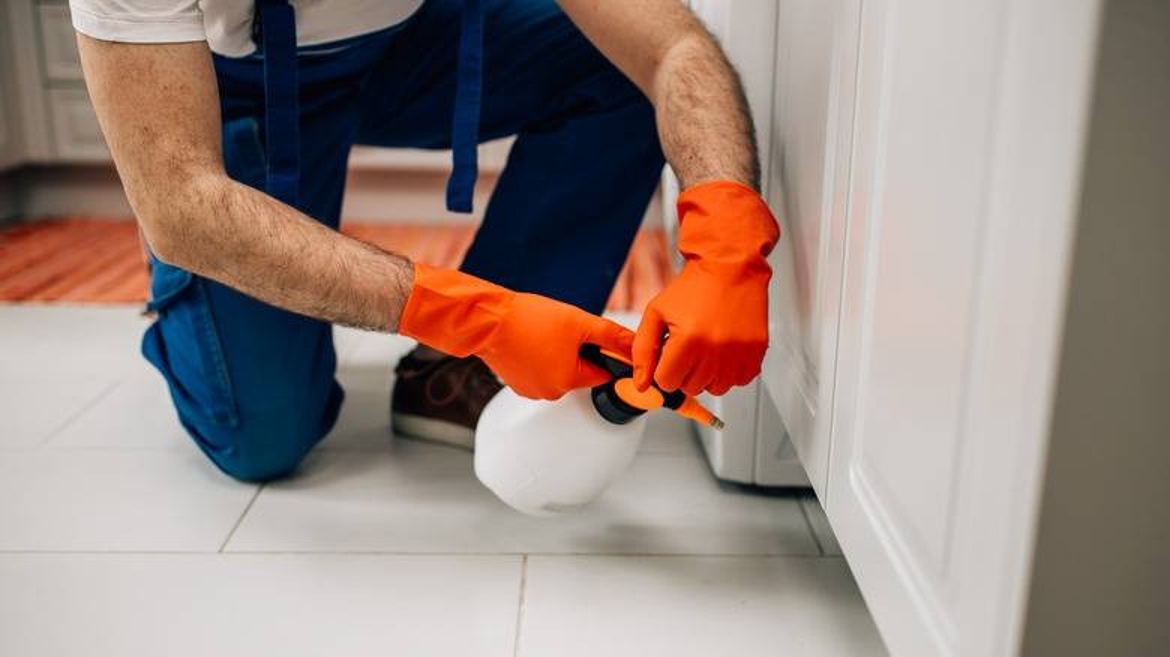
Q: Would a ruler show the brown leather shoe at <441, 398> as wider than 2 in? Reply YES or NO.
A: YES
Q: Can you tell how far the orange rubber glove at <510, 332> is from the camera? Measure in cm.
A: roughly 123.9 cm
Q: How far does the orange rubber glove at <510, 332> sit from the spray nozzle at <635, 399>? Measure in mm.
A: roughly 117 mm
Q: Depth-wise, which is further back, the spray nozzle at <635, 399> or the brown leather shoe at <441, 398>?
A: the brown leather shoe
